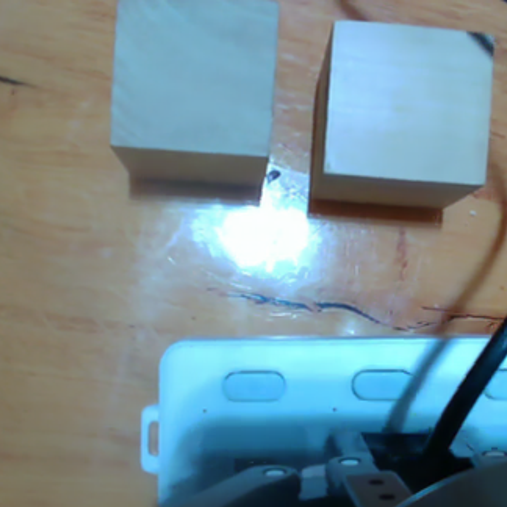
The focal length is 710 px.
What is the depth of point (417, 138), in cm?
21.7
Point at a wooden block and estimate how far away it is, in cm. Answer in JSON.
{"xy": [194, 60], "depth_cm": 21.3}
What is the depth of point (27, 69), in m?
0.263
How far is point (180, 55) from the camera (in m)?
0.213
